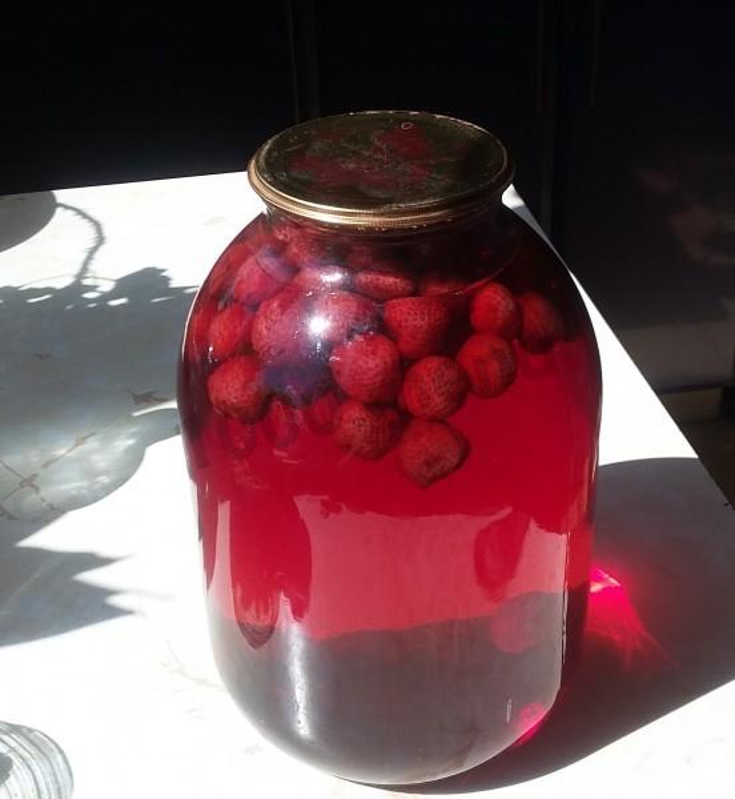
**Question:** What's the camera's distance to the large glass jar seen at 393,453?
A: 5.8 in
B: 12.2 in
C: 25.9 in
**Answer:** C: 25.9 in

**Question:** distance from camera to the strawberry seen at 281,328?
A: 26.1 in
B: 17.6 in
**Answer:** A: 26.1 in

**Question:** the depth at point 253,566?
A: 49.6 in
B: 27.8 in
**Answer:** B: 27.8 in

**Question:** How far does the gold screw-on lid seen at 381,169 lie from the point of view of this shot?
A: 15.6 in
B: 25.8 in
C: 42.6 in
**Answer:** B: 25.8 in

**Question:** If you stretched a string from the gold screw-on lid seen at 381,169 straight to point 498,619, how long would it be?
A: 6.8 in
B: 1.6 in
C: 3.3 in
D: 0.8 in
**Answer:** A: 6.8 in

